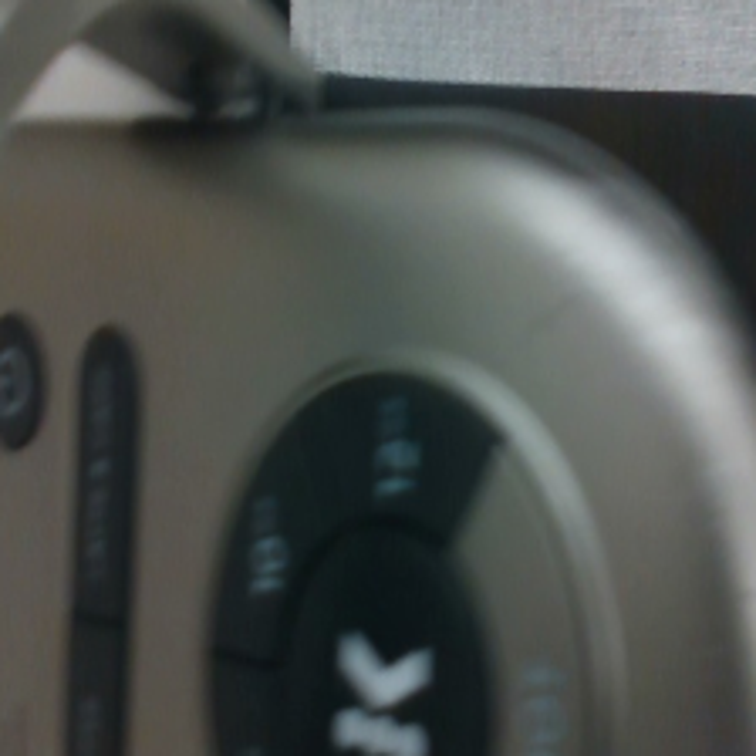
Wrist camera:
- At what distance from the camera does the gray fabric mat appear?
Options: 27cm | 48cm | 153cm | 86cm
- 48cm
